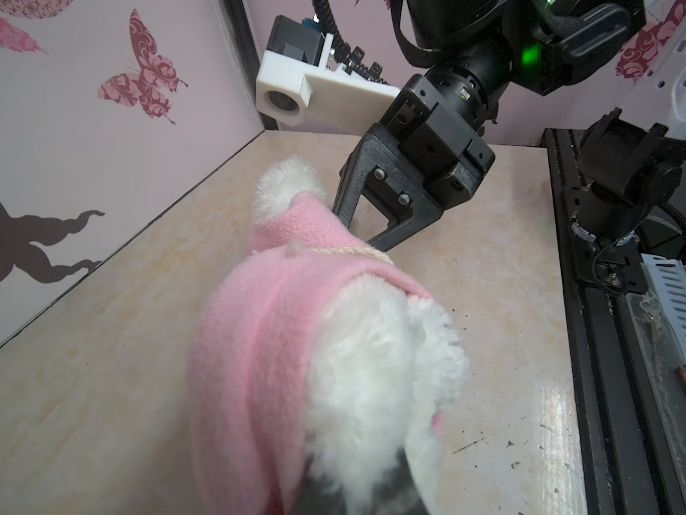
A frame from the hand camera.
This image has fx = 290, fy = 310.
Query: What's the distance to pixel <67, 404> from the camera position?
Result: 35.7 centimetres.
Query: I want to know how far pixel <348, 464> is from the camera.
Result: 6.5 centimetres.
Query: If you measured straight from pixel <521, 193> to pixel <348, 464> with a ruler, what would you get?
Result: 53.5 centimetres.
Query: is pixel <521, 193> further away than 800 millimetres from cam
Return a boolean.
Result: False
